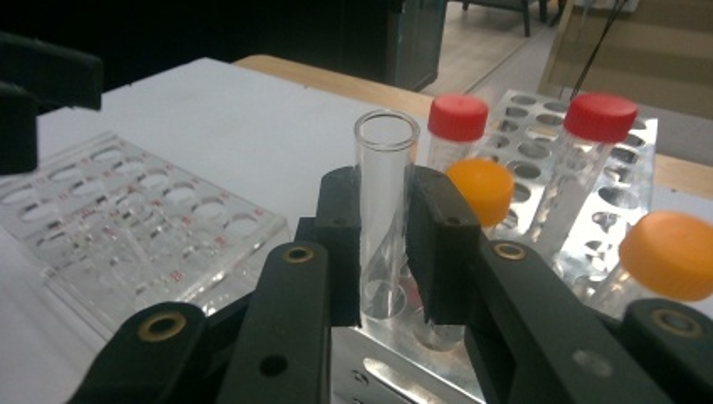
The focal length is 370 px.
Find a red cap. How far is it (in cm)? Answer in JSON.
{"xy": [459, 110], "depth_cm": 13.1}
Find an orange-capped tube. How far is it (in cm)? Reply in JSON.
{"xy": [481, 179], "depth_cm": 10.7}
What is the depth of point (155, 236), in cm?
17.3
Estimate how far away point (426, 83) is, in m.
1.98
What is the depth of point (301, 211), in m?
0.29
